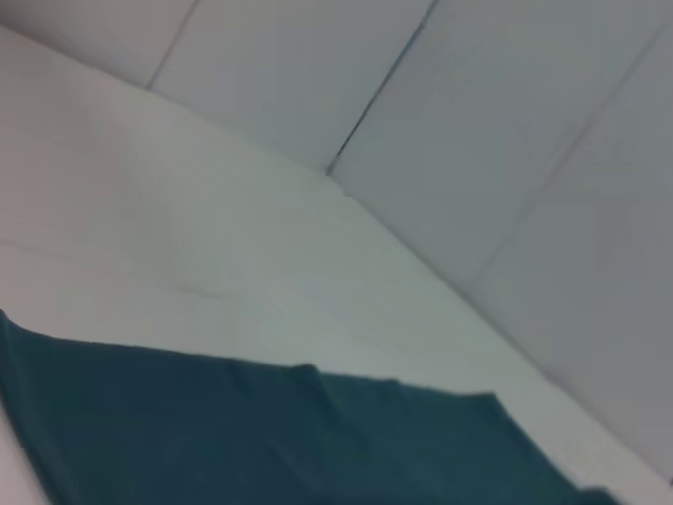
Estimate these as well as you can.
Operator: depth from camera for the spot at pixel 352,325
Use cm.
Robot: 78.4 cm
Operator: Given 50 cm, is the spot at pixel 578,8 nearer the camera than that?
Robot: nope
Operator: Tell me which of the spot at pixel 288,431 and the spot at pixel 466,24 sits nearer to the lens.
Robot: the spot at pixel 288,431
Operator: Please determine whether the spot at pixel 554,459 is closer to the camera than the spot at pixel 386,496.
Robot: nope
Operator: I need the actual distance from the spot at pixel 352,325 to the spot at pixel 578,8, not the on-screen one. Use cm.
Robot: 68.8 cm
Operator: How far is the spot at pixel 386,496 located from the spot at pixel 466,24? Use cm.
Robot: 99.3 cm
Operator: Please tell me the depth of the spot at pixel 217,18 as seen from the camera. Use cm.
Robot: 117.4 cm
